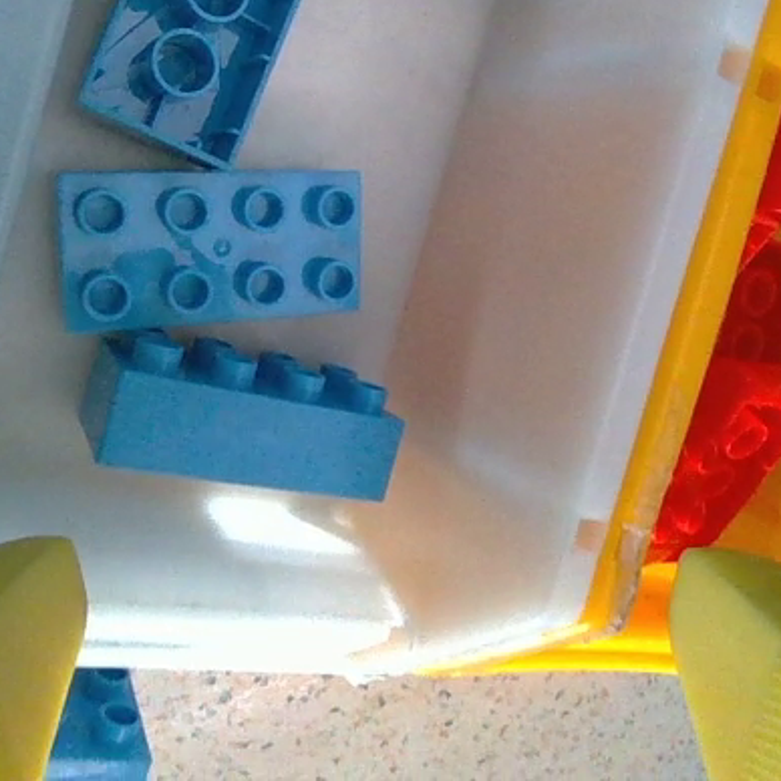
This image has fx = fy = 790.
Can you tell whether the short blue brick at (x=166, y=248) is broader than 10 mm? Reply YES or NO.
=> YES
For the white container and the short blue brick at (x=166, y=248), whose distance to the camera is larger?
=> the white container
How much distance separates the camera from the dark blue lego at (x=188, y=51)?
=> 157 mm
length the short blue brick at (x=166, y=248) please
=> 62 mm
